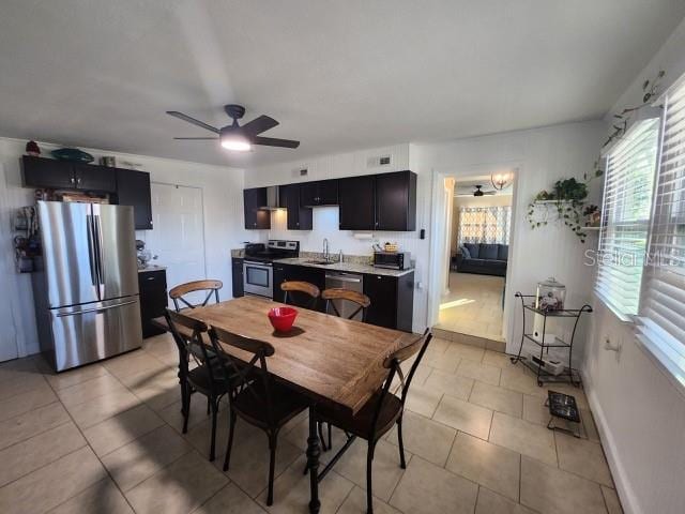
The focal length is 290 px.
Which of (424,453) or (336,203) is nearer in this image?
(424,453)

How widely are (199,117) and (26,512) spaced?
9.53 feet

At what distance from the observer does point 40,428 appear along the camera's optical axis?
215 cm

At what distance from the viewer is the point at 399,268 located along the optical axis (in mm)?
3734

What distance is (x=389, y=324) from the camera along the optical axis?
3520mm

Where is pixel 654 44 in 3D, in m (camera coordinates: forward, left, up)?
(1.61, -1.75, 1.19)

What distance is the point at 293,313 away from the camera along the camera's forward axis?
79.5 inches

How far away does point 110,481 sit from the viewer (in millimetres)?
1718

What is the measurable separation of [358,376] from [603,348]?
2.11 m

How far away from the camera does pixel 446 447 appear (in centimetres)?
198

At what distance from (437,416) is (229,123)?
10.6ft

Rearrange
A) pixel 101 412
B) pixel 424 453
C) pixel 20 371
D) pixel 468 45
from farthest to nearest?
pixel 20 371 → pixel 101 412 → pixel 424 453 → pixel 468 45

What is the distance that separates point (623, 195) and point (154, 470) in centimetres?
370

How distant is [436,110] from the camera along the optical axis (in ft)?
8.41

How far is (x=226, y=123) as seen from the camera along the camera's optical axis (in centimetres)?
281

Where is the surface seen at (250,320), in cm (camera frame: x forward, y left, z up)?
(224, 71, -50)

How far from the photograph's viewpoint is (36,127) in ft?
9.50

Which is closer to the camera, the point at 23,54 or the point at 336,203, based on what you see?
the point at 23,54

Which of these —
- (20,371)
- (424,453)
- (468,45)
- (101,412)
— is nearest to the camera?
(468,45)

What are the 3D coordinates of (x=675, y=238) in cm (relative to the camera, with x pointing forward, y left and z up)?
(135, -158, 9)

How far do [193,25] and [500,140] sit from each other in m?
3.10

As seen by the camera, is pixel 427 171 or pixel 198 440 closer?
pixel 198 440

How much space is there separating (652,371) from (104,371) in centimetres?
434
